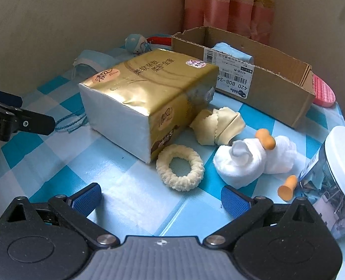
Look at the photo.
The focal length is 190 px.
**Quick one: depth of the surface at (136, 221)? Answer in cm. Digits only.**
13.4

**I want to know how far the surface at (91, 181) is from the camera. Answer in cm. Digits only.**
15.6

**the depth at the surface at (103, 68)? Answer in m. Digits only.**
0.275

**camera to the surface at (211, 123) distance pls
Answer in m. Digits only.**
0.176

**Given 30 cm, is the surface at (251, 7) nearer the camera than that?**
nope

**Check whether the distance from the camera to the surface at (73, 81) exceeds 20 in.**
nope

